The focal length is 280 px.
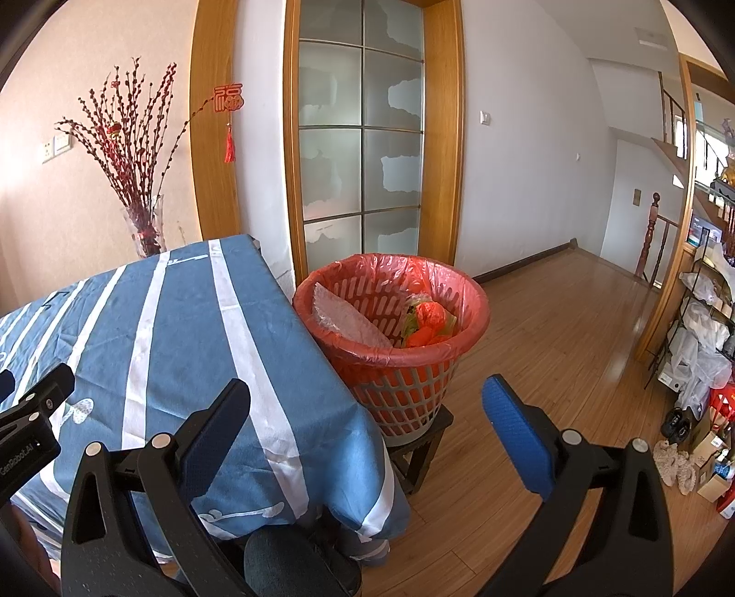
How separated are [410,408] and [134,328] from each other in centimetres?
41.6

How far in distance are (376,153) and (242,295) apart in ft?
4.622

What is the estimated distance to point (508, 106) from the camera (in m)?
1.464

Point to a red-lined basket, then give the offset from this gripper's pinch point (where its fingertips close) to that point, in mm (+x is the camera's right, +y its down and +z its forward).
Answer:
[390,381], offset (28, 65, 209)

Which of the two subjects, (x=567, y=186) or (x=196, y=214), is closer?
(x=196, y=214)

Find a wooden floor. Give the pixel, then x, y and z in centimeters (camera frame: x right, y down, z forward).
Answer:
[551,345], at (109.3, 27.1, 141.1)

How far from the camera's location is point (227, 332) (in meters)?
0.306

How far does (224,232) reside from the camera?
0.969 m

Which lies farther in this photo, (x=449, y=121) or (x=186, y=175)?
(x=449, y=121)

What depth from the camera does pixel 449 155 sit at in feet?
4.782

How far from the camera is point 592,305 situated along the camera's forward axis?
5.917ft

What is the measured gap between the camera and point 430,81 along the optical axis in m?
1.341

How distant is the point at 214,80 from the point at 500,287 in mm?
2201

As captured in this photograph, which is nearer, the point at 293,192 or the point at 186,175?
the point at 186,175

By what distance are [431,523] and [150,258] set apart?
109.9 centimetres

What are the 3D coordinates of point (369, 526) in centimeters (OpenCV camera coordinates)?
(0.3, 30.2, 28.9)

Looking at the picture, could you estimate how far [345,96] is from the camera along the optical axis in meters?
1.225

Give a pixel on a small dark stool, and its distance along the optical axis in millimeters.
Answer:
[422,441], 503 millimeters

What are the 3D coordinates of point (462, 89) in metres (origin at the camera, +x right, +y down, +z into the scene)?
(0.539, -1.185, 1.214)

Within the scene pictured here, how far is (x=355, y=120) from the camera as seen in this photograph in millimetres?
1324
